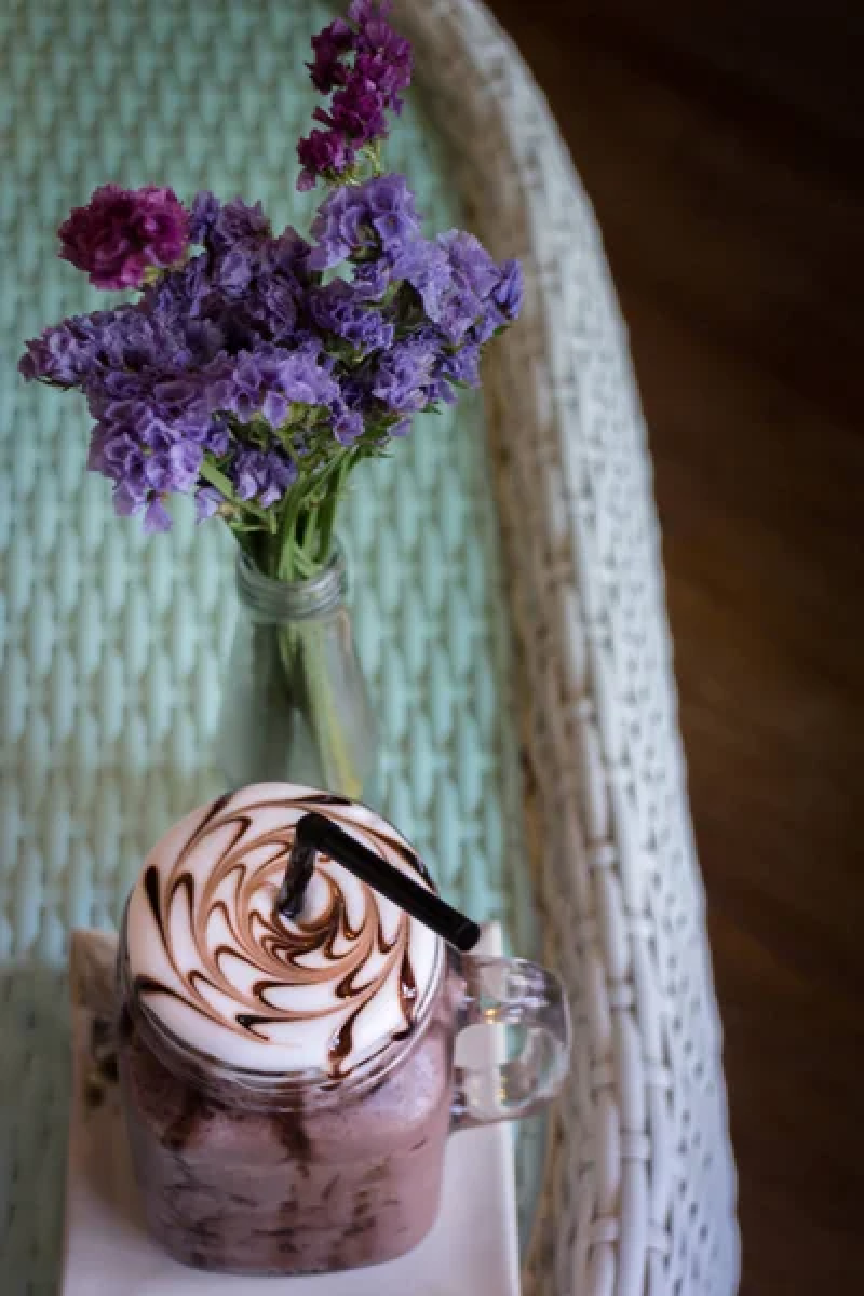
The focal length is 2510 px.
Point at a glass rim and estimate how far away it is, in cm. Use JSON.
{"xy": [279, 1081], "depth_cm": 64.4}
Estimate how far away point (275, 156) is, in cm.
103.9
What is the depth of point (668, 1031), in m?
0.783
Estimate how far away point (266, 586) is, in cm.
75.1
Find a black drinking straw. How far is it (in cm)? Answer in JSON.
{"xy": [372, 875], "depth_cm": 65.1}
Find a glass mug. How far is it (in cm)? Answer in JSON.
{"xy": [305, 1044], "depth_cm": 64.1}
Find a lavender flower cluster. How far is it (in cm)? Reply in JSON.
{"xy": [275, 348], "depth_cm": 63.8}
